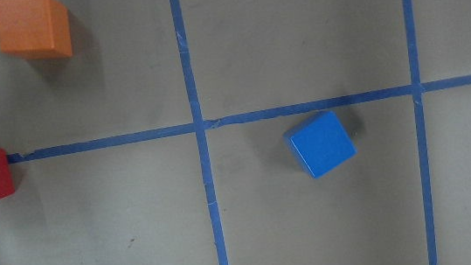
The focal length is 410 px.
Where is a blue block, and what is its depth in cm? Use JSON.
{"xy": [319, 142], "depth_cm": 39.1}
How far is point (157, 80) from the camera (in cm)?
42.3
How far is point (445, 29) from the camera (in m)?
0.430
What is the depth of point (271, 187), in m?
0.446
